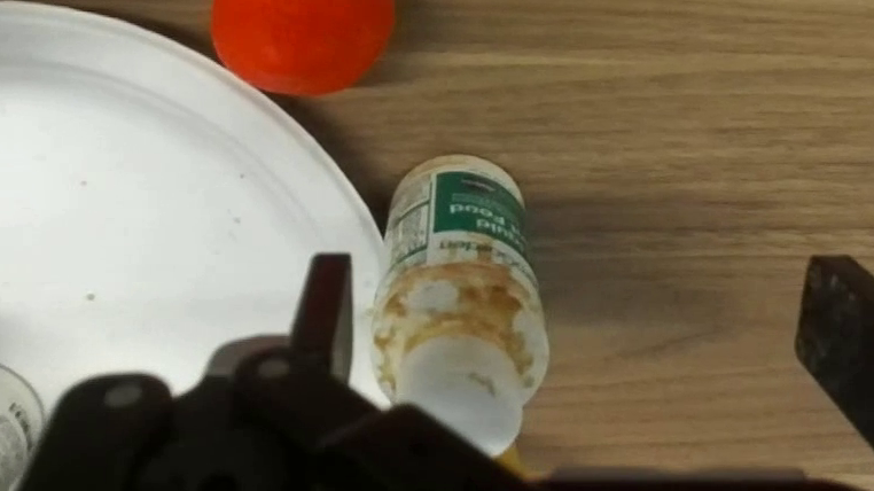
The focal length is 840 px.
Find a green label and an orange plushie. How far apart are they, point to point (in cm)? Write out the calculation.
Green label: at (482, 207), depth ≈ 22.5 cm
Orange plushie: at (303, 8), depth ≈ 19.4 cm
Offset in the image plane ≈ 6.4 cm
Depth offset = 22.5 - 19.4 = 3.1 cm
Distance = √(offset in the image plane² + depth offset²) = √(6.4² + 3.1²) = 7.1 cm
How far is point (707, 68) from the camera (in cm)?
24.3
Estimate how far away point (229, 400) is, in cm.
11.2
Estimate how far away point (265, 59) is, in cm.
19.5
